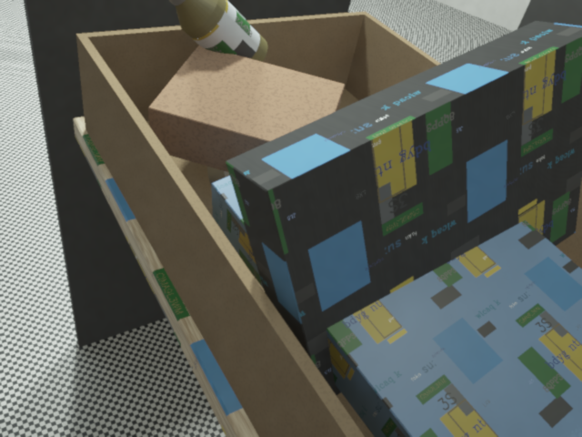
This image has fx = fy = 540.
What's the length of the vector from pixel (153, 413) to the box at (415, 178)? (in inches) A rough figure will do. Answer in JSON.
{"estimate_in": 38}
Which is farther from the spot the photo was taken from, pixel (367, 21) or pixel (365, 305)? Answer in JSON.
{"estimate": "pixel (367, 21)"}
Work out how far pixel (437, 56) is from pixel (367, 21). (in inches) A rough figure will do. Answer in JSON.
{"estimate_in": 86}
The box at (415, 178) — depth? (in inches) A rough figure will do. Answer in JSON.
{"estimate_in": 14}
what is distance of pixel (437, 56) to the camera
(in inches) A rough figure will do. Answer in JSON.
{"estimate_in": 109}
